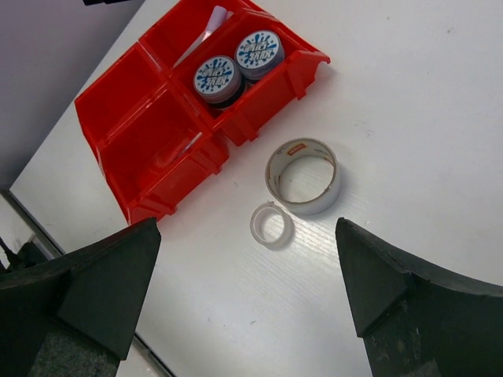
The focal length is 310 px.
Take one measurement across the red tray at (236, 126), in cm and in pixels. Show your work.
Real size: about 33.9 cm
Opposite edges: (102, 172), (275, 18)
Size in pixels = sqrt((275 - 102)^2 + (172 - 18)^2) = 232 px
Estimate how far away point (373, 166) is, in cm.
37.1
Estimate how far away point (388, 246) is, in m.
0.106
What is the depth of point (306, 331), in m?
0.339
